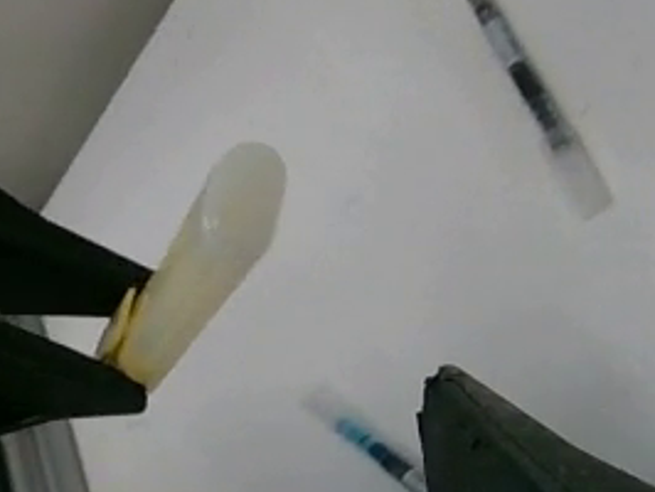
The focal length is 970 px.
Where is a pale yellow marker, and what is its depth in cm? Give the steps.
Location: (212, 247)
Edges: (171, 243), (237, 287)
Span in the image = sqrt((237 - 171)**2 + (287 - 243)**2) = 79 px
Actual span ~ 1.6 cm
Distance = focal length * actual span / span in the image = 970 * 1.6 / 79 = 19.6 cm
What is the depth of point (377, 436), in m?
0.451
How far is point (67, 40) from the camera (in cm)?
77.3
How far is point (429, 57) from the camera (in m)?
0.494
